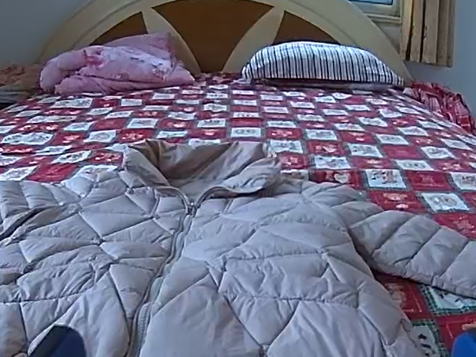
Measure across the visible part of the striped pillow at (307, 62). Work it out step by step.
Real size ≈ 52.3 cm
Opposite edges: (249, 60), (386, 65)
Apparent size = sqrt((386 - 249)^2 + (65 - 60)^2) = 137 px
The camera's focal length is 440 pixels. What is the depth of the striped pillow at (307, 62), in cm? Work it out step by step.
Depth = focal length * real size / apparent size = 440 * 52.3 / 137 = 168.0 cm
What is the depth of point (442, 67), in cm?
194.1
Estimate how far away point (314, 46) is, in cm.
166.1
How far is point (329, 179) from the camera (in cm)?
75.8
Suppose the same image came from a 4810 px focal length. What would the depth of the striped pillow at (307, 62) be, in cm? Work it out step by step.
Depth = focal length * real size / apparent size = 4810 * 52.3 / 137 = 1836.2 cm
